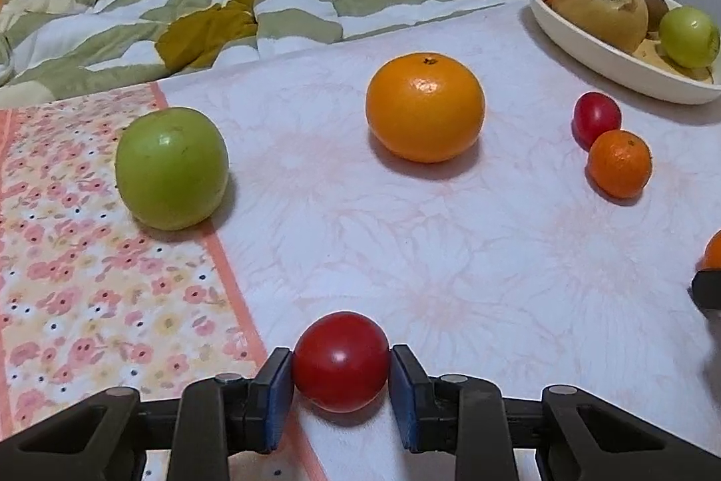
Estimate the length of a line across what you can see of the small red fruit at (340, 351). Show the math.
Actual size ≈ 3.1 cm
Endpoints: (340, 312), (340, 414)
Size in the image = 414 - 312 = 102 px
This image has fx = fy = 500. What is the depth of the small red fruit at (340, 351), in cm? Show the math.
Depth = focal length * actual size / size in the image = 500 * 3.1 / 102 = 15.2 cm
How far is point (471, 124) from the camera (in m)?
0.221
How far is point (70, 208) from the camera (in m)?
0.220
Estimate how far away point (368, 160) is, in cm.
24.2
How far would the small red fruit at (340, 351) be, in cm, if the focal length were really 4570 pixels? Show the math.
Depth = focal length * actual size / size in the image = 4570 * 3.1 / 102 = 138.9 cm
